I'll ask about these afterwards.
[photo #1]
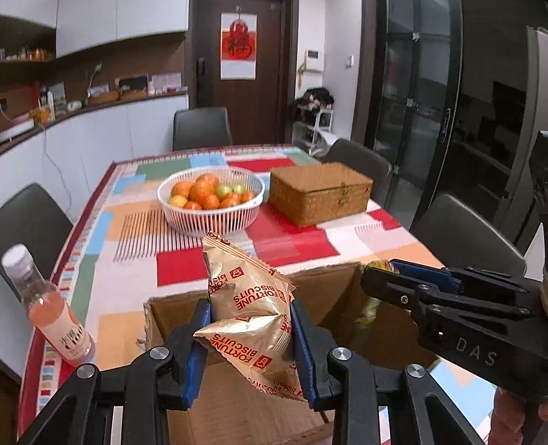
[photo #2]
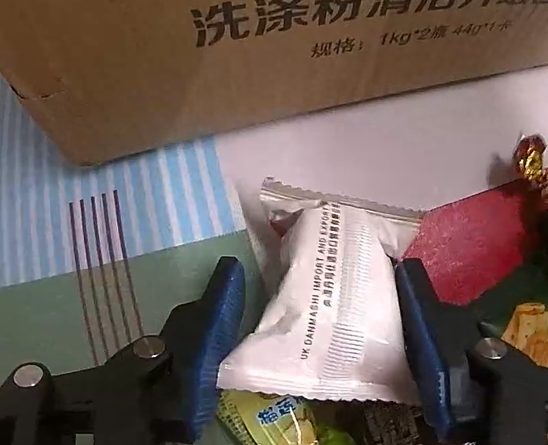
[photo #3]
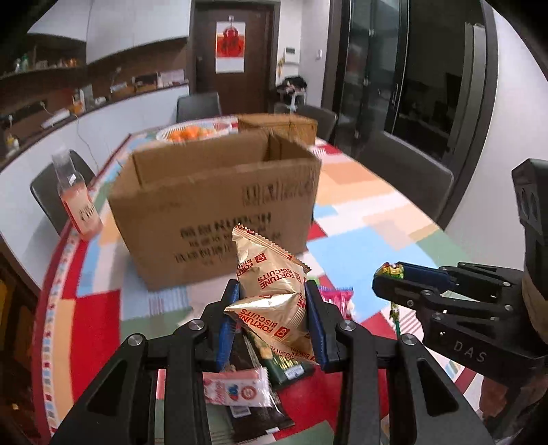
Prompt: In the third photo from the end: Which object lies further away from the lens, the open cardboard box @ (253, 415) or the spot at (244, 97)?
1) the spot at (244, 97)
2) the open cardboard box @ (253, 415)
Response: 1)

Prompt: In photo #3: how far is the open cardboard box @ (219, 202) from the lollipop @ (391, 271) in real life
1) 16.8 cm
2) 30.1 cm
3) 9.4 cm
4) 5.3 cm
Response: 1)

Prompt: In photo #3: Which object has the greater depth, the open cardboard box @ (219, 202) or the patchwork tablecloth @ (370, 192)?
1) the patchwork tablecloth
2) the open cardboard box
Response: 1)

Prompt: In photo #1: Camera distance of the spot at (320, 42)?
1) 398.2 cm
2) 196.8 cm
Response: 2)

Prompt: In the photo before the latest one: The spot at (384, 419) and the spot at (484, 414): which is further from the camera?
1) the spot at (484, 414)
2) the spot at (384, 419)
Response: 2)

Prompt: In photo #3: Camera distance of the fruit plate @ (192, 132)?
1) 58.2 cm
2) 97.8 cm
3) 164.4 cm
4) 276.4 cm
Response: 1)

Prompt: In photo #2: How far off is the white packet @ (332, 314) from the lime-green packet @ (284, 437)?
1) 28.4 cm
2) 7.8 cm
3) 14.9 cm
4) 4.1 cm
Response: 4)

